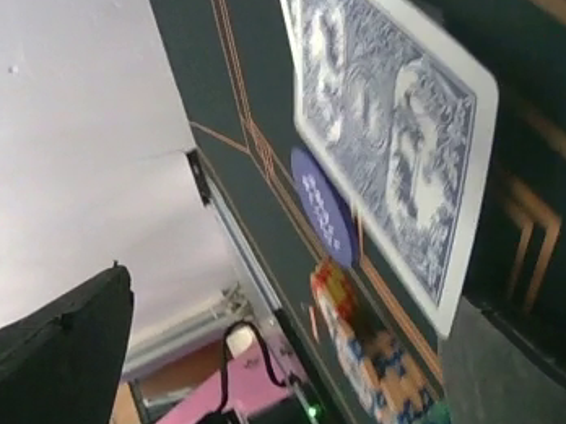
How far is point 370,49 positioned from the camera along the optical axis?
141mm

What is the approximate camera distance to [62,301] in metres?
0.120

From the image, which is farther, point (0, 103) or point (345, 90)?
point (0, 103)

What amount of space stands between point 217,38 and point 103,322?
208 mm

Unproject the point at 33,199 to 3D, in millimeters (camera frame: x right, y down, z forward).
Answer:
(-251, -13, 640)

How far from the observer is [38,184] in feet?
2.063

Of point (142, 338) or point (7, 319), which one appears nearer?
point (7, 319)

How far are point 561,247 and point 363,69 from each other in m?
0.063

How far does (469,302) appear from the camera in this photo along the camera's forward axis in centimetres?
12.2

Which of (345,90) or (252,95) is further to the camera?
(252,95)

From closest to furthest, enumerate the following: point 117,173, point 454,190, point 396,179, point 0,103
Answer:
1. point 454,190
2. point 396,179
3. point 0,103
4. point 117,173

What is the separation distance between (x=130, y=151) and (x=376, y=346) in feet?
1.536

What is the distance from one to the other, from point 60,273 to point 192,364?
0.819ft

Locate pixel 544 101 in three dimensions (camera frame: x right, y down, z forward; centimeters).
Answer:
(4.0, -1.7, 9.6)

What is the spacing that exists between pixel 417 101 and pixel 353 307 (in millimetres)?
149

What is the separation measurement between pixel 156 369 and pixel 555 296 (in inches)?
31.88

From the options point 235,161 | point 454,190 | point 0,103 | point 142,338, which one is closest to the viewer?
point 454,190

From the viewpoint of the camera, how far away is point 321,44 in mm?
169

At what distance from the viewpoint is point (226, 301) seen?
2.954 ft

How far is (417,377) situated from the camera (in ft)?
0.729

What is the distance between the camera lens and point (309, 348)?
1.551 ft

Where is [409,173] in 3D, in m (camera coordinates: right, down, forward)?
(0.028, -0.009, 0.142)

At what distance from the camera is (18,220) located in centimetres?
65.2
